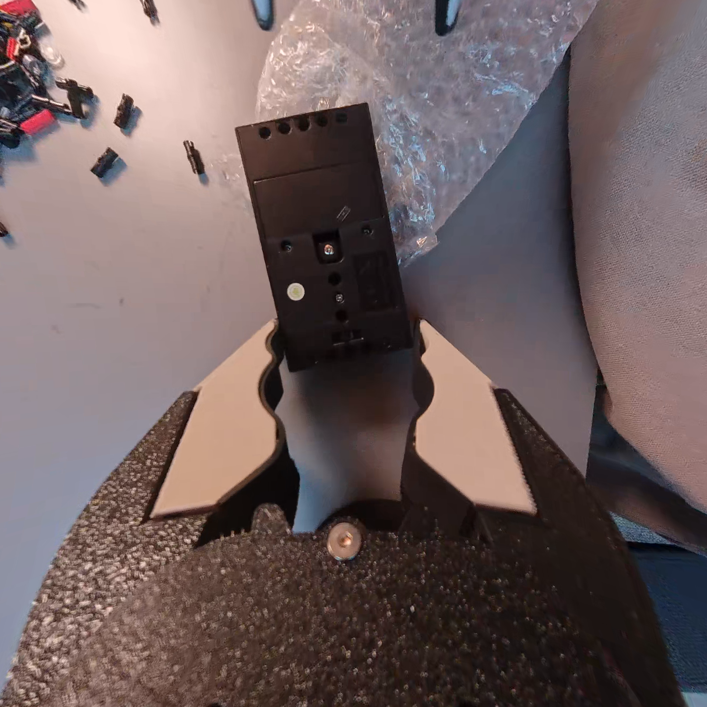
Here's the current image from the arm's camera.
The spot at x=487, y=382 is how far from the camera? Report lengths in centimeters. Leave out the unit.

9.5

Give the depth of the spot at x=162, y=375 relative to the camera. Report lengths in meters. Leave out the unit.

0.154

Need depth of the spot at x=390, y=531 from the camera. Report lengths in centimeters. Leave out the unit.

13.7

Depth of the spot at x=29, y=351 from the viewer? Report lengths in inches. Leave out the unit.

6.1

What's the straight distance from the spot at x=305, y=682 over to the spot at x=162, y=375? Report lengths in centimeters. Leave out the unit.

15.3

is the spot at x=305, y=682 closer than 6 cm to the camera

Yes

